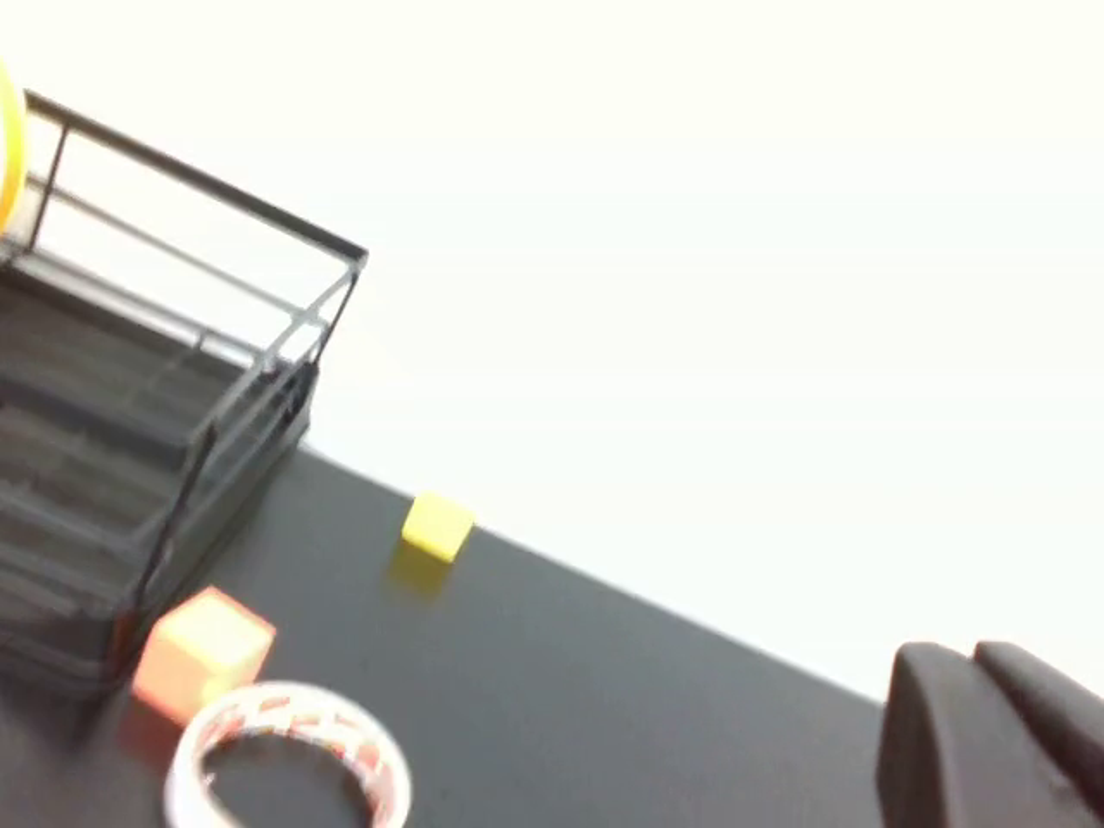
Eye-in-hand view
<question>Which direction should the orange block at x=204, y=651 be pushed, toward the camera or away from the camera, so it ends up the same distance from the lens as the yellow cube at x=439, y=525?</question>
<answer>Away from the camera.</answer>
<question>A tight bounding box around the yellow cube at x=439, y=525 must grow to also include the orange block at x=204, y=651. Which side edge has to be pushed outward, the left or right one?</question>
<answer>Left.</answer>
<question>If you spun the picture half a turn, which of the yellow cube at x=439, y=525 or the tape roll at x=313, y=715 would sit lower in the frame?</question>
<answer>The yellow cube.</answer>
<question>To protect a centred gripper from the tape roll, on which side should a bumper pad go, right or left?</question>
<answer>Left.</answer>
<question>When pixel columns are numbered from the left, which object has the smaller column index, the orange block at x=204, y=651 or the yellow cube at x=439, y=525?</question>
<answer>The orange block.</answer>
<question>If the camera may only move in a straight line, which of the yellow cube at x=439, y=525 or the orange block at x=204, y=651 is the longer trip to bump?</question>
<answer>The yellow cube.</answer>
